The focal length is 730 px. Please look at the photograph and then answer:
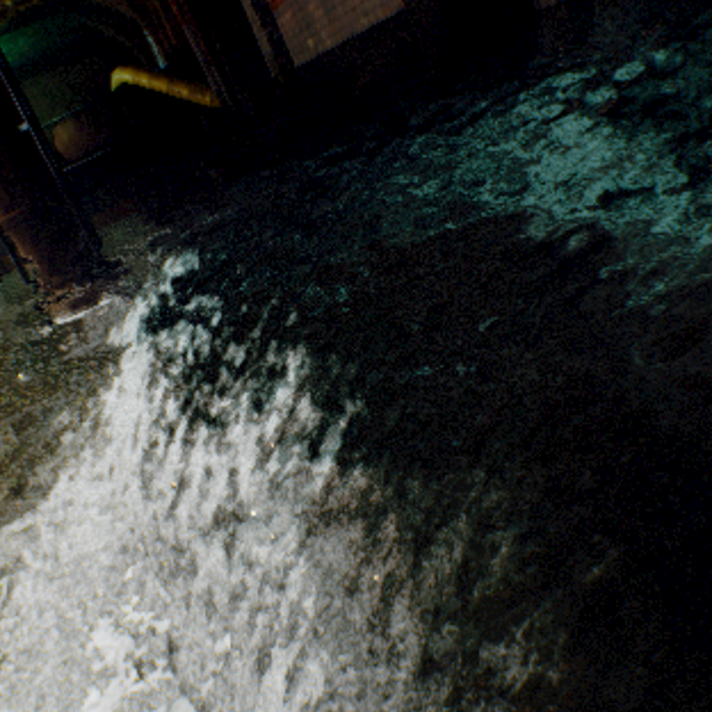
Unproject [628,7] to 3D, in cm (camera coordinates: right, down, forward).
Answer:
(117, -152, 316)

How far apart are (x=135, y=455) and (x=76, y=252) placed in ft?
11.2

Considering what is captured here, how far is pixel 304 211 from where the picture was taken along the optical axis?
10.0 feet

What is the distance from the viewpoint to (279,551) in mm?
3228

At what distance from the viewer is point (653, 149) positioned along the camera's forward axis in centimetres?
252

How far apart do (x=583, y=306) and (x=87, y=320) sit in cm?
969

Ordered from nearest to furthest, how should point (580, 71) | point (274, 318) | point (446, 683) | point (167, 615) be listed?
point (274, 318), point (446, 683), point (580, 71), point (167, 615)

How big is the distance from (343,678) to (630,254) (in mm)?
1598

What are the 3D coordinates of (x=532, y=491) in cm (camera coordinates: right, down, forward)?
(37, 29, 165)

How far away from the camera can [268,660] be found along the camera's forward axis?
8.09 meters

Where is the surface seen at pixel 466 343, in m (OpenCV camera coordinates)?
(0.34, -0.05, 2.32)

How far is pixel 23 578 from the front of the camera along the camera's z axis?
1306 cm

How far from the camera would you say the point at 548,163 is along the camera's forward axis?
2648mm

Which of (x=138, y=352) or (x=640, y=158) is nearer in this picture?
(x=640, y=158)

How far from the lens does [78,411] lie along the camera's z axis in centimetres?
2092

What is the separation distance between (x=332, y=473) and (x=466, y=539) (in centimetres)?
87

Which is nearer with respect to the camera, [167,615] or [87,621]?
[167,615]

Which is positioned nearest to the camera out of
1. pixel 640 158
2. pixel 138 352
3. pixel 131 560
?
pixel 640 158

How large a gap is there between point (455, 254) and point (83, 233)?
9.40 m

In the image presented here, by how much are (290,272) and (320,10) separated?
195 inches

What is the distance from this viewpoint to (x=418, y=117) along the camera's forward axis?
3367 millimetres

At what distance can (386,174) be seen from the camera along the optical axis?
3109 millimetres

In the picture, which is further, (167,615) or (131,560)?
(131,560)
